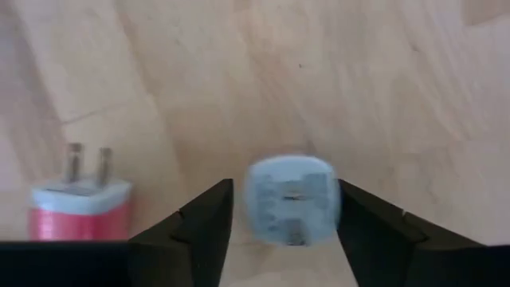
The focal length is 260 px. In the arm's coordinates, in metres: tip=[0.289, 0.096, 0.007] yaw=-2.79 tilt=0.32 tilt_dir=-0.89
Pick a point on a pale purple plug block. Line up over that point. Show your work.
Pale purple plug block: at (288, 198)
Spot straight below the gripper: (282, 188)
Error right in the image ≈ 0.003 m
Error up in the image ≈ 0.001 m
Image right, in the arm's axes = (cos(yaw), sin(yaw)) = (cos(-2.79), sin(-2.79)) = (-0.939, -0.344)
Image up, in the arm's axes = (-sin(yaw), cos(yaw)) = (0.344, -0.939)
Move = error right × image right + error up × image up = 0.003 × (-0.939, -0.344) + 0.001 × (0.344, -0.939) = (-0.002, -0.002) m
New position = tip + move = (0.289, 0.096) + (-0.002, -0.002) = (0.287, 0.094) m
Distance to move = √((-0.002)² + (-0.002)²) = 0.003 m
Lined up to begin with (within 0.02 m)? 0.003 < 0.02, so yes
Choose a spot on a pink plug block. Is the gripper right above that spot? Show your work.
Pink plug block: at (80, 209)
Spot straight below the gripper: (282, 188)
Error right in the image ≈ -0.073 m
Error up in the image ≈ -0.004 m
Image right, in the arm's axes = (cos(yaw), sin(yaw)) = (cos(-2.79), sin(-2.79)) = (-0.939, -0.344)
Image up, in the arm's axes = (-sin(yaw), cos(yaw)) = (0.344, -0.939)
Move = error right × image right + error up × image up = -0.073 × (-0.939, -0.344) + (-0.004) × (0.344, -0.939) = (0.067, 0.029) m
New position = tip + move = (0.289, 0.096) + (0.067, 0.029) = (0.356, 0.125) m
Distance to move = √(0.067² + 0.029²) = 0.073 m
Lined up (within 0.02 m)? 0.073 ≥ 0.02, so no
